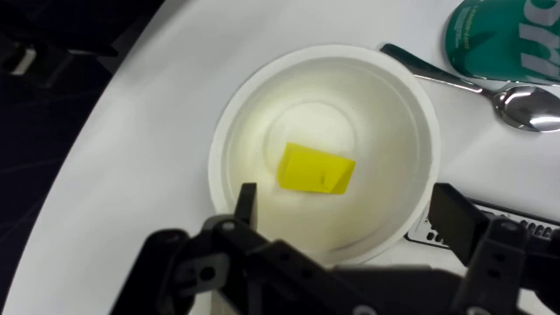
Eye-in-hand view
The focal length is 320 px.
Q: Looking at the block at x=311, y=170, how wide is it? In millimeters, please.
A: I'd estimate 35 millimeters.
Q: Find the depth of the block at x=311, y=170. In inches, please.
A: Estimated at 10.2 inches.
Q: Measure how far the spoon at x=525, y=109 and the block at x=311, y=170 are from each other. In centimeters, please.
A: Roughly 19.7 centimeters.
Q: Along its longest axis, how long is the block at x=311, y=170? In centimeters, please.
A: Best guess, 6.2 centimeters.
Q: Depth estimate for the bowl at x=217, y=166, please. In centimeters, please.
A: The bowl at x=217, y=166 sits about 22.0 centimeters away.
